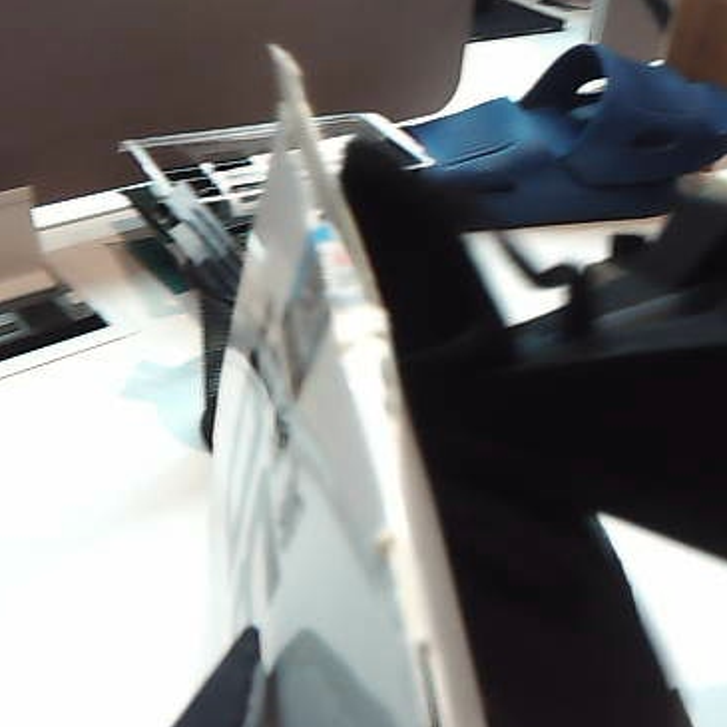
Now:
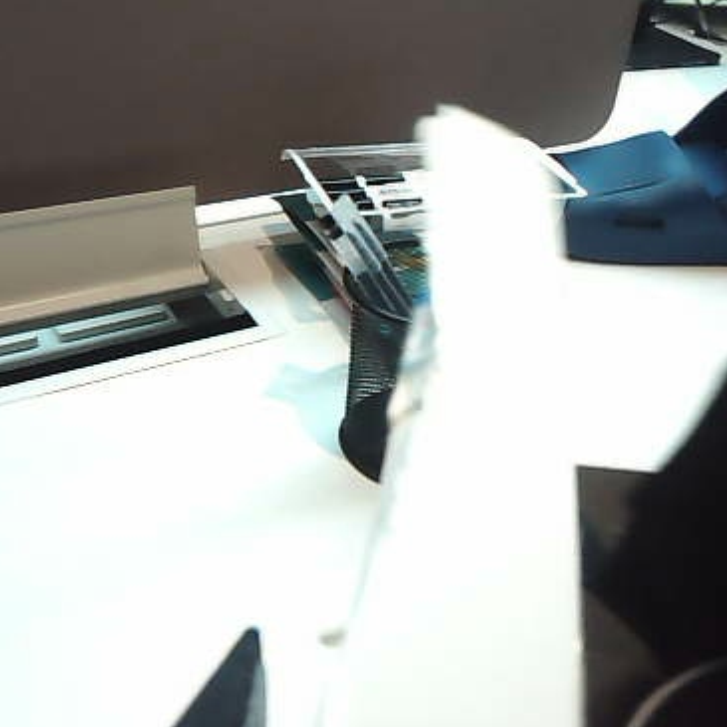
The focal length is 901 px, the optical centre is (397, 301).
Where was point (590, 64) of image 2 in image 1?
[432, 36]
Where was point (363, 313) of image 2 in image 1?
[211, 302]
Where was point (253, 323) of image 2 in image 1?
[104, 324]
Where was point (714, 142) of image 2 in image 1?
[556, 105]
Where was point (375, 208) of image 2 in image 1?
[221, 193]
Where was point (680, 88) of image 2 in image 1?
[522, 55]
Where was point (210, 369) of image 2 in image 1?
[63, 374]
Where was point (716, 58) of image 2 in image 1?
[559, 24]
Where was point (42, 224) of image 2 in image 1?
out of view
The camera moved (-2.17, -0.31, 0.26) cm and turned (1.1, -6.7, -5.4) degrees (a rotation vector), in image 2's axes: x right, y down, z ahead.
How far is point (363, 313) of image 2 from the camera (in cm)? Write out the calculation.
Match in image 1: (211, 302)
Lens distortion: small
Corrected for the turn = (211, 302) rotated by (-1.1, 6.7, 5.4) degrees = (318, 307)
Parallax in x = 318 - 363 = -45 px
Pixels from centre = 318 - 397 = -79 px
Depth = (focal length * move right - pixels from centre * move ahead) / parallax = (901 * (-2.17) - (-79) * 0.26) / (-45) = (-1955.17 - (-20.54)) / (-45) = -1934.63 / (-45) = 43.0 cm
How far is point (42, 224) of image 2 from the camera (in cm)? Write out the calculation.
Match in image 1: out of view, so can't triangulate
Depth: about 55.5 cm
